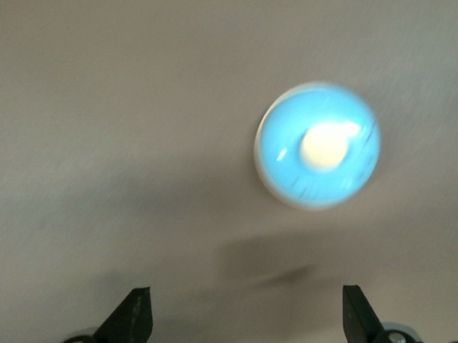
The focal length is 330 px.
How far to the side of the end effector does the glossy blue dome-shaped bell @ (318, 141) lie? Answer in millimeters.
33 mm right, approximately.

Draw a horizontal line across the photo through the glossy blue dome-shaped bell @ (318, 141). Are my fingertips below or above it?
The fingertips appear below the glossy blue dome-shaped bell @ (318, 141) in the photo.

